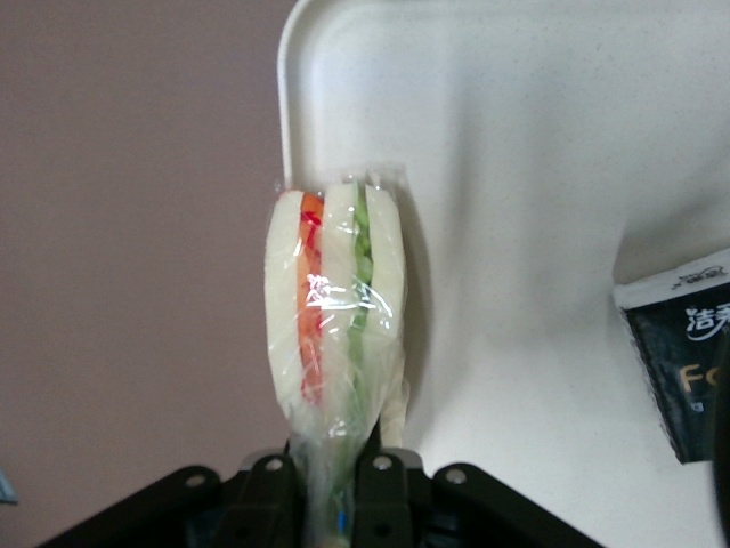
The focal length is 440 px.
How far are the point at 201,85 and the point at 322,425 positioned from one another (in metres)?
0.149

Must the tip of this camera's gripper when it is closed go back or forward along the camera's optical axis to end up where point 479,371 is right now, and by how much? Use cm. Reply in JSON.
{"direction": "forward", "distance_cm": 4.3}

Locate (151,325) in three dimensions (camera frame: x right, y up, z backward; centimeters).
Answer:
(-12.0, -2.8, -23.9)

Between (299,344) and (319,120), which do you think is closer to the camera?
(299,344)

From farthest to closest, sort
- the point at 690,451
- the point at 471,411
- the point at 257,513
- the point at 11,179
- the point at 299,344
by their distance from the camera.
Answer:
the point at 11,179 > the point at 471,411 > the point at 690,451 > the point at 299,344 > the point at 257,513

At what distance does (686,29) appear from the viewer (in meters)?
0.139

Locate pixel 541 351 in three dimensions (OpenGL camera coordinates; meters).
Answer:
(0.074, -0.033, -0.188)

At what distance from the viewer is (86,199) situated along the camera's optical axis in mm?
220

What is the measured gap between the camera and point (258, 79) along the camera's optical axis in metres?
0.179

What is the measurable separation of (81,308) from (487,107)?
238mm

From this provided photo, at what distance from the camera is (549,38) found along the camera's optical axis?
0.487 feet

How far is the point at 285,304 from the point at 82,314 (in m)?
0.172

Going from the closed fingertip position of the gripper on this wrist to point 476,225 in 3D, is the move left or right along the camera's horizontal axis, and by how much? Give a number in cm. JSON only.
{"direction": "right", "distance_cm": 5.2}

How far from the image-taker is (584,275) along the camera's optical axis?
17.3 cm

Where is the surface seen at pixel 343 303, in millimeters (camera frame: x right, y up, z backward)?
(-9, -9, -144)

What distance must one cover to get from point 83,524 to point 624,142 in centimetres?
18.9

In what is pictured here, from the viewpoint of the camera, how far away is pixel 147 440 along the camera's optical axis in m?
0.273

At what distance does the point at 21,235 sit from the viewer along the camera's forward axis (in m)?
0.239

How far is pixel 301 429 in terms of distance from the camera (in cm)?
12.7

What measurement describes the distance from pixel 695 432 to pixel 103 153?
0.277m

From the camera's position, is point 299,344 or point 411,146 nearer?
point 299,344

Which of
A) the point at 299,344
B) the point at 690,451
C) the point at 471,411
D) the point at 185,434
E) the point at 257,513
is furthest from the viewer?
the point at 185,434

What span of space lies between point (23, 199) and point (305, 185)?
0.162 m

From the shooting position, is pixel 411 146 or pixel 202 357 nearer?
pixel 411 146

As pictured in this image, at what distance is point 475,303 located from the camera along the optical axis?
18.8cm

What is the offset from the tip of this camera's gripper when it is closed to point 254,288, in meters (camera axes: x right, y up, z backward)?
(-0.046, 0.047, -0.060)

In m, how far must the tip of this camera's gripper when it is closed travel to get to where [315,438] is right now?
0.030
